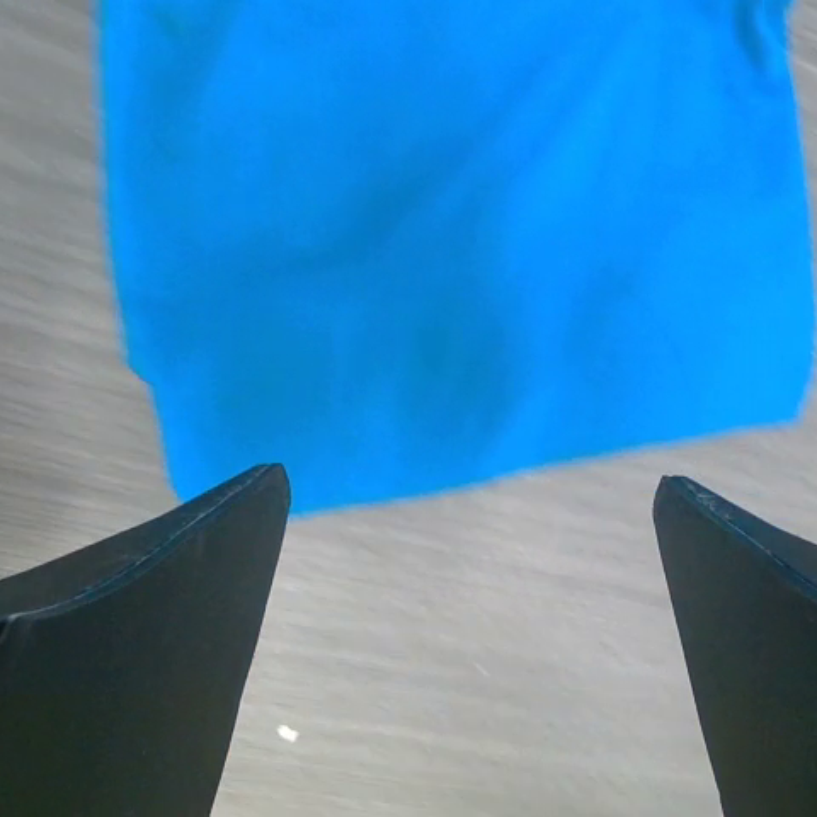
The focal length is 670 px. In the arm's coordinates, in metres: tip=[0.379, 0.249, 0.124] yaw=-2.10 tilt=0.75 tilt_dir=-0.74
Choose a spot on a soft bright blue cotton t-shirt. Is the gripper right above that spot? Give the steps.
Soft bright blue cotton t-shirt: pixel (439, 245)
Going straight down, the gripper lands at: (427, 431)
Offset right in the picture: about 0.005 m
Offset up in the picture: about 0.059 m
Picture right, in the arm's axes = (cos(yaw), sin(yaw)) = (cos(-2.10), sin(-2.10)) = (-0.505, -0.863)
Picture up, in the arm's axes = (-sin(yaw), cos(yaw)) = (0.863, -0.505)
Move = offset right * picture right + offset up * picture up = 0.005 * (-0.505, -0.863) + 0.059 * (0.863, -0.505) = (0.048, -0.034) m
New position = tip + move = (0.379, 0.249) + (0.048, -0.034) = (0.427, 0.215) m
Length of the move = sqrt(0.048^2 + (-0.034)^2) = 0.059 m
Lined up (within 0.02 m)? 0.059 >= 0.02, so no
